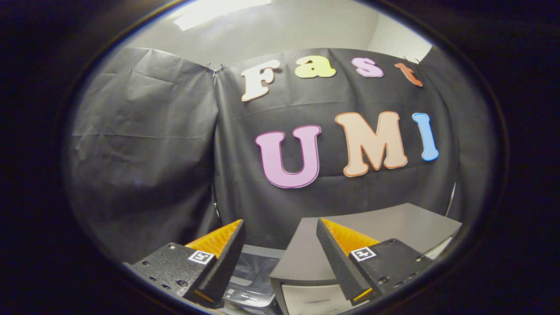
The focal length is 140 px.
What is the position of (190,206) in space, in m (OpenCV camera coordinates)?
(-0.380, 0.202, 0.475)

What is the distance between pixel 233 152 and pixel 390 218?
0.530 m

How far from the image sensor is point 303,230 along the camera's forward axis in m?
0.323

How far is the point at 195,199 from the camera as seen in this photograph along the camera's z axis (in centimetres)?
48.4

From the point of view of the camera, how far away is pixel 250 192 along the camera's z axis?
0.454 m

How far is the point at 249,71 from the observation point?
47.7 centimetres

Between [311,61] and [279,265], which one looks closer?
[279,265]

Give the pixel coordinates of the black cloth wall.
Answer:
[144,153]

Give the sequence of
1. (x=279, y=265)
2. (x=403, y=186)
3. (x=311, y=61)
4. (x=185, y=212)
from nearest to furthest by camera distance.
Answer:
(x=279, y=265)
(x=403, y=186)
(x=311, y=61)
(x=185, y=212)

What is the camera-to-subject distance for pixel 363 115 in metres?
0.355

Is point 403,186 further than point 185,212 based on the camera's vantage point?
No

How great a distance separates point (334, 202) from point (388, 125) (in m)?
0.306

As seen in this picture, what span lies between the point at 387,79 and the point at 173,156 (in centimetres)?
89.1

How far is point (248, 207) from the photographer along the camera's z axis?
1.477 feet

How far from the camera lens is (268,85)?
17.36 inches

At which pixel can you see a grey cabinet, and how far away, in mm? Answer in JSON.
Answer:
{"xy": [384, 228], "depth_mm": 227}

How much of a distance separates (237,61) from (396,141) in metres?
0.804

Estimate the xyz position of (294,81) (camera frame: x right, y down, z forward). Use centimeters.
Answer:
(3.7, -32.1, 41.6)

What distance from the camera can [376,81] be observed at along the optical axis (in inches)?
13.33
